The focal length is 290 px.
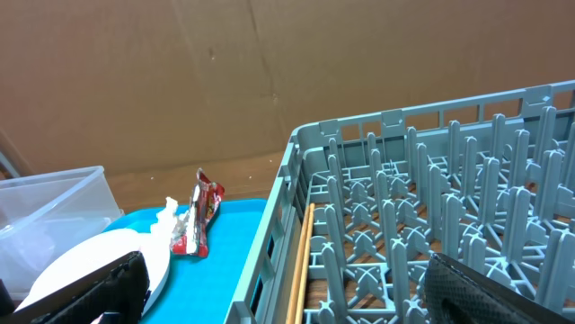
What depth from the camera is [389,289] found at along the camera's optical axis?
269 millimetres

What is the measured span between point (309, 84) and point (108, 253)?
435 mm

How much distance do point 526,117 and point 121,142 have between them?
2.617 ft

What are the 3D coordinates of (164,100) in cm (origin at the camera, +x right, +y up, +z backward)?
(-26.5, 13.3, -64.1)

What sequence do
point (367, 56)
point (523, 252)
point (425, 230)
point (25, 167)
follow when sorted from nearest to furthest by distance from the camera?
point (523, 252) < point (425, 230) < point (367, 56) < point (25, 167)

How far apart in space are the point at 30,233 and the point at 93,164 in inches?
17.08

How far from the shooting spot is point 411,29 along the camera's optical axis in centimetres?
49.9

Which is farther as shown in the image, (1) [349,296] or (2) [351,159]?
(2) [351,159]

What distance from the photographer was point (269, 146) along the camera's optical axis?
64.7 centimetres

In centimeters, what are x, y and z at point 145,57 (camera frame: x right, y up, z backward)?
(-28.9, 21.5, -60.3)

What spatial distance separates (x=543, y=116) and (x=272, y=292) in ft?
1.23

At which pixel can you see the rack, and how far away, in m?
[431, 207], 0.315 m

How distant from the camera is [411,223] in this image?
347mm

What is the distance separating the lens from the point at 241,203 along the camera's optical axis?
46.2 centimetres

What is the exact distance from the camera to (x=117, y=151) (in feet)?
2.40

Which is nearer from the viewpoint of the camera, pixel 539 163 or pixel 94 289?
pixel 94 289

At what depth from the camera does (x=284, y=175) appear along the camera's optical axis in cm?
34.8

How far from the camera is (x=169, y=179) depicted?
65.4cm
